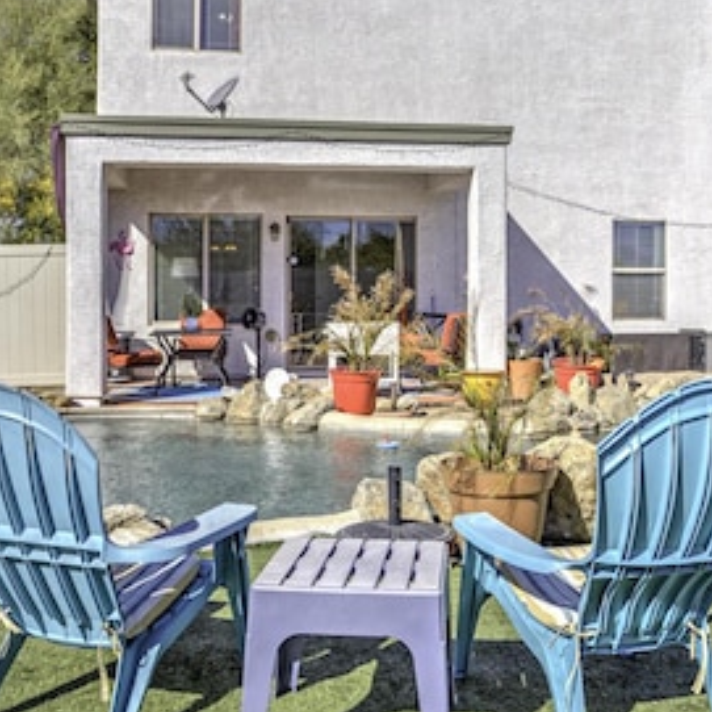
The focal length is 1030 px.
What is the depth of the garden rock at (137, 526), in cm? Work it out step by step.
Edge pixels: (104, 523), (172, 523)
Actual size ≈ 37.5 cm
Apparent size = 172 − 104 = 68 px
Distance from the camera = focal length × actual size ÷ apparent size = 1030 × 37.5 ÷ 68 = 568.0 cm
